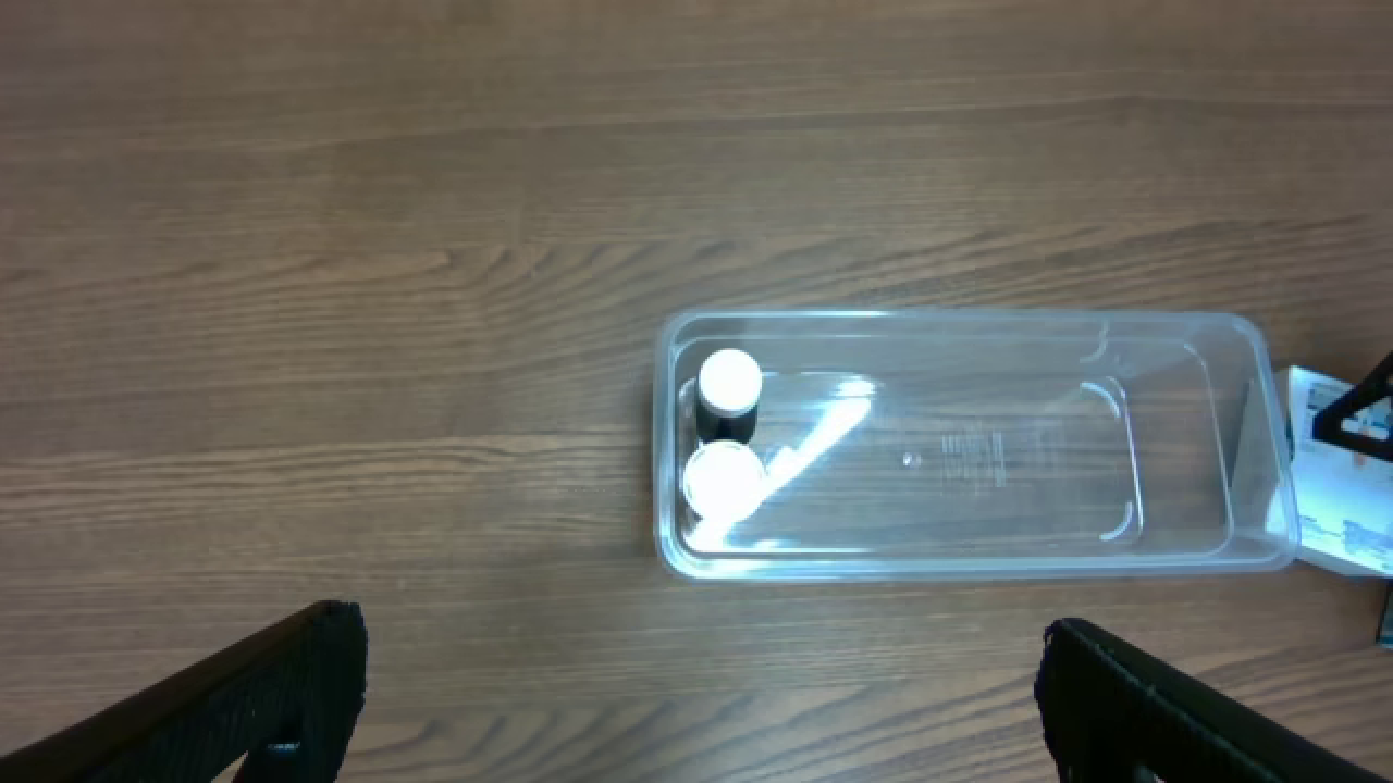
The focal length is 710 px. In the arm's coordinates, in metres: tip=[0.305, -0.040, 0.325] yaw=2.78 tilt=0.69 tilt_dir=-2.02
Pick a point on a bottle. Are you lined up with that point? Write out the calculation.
Bottle: pixel (728, 379)
Spot straight below the gripper: (658, 580)
Offset right in the picture: about 0.028 m
Offset up in the picture: about 0.093 m
Picture right, in the arm's axes = (cos(yaw), sin(yaw)) = (cos(2.78), sin(2.78)) = (-0.935, 0.354)
Picture up, in the arm's axes = (-sin(yaw), cos(yaw)) = (-0.354, -0.935)
Move = offset right * picture right + offset up * picture up = 0.028 * (-0.935, 0.354) + 0.093 * (-0.354, -0.935) = (-0.059, -0.077) m
New position = tip + move = (0.305, -0.040) + (-0.059, -0.077) = (0.246, -0.117) m
Length of the move = sqrt((-0.059)^2 + (-0.077)^2) = 0.097 m
Lined up (within 0.02 m)? 0.097 >= 0.02, so no
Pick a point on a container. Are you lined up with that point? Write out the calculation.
Container: pixel (993, 444)
Spot straight below the gripper: (658, 580)
Offset right in the picture: about 0.211 m
Offset up in the picture: about 0.084 m
Picture right, in the arm's axes = (cos(yaw), sin(yaw)) = (cos(2.78), sin(2.78)) = (-0.935, 0.354)
Picture up, in the arm's axes = (-sin(yaw), cos(yaw)) = (-0.354, -0.935)
Move = offset right * picture right + offset up * picture up = 0.211 * (-0.935, 0.354) + 0.084 * (-0.354, -0.935) = (-0.227, -0.004) m
New position = tip + move = (0.305, -0.040) + (-0.227, -0.004) = (0.078, -0.044) m
Length of the move = sqrt((-0.227)^2 + (-0.004)^2) = 0.227 m
Lined up (within 0.02 m)? 0.227 >= 0.02, so no
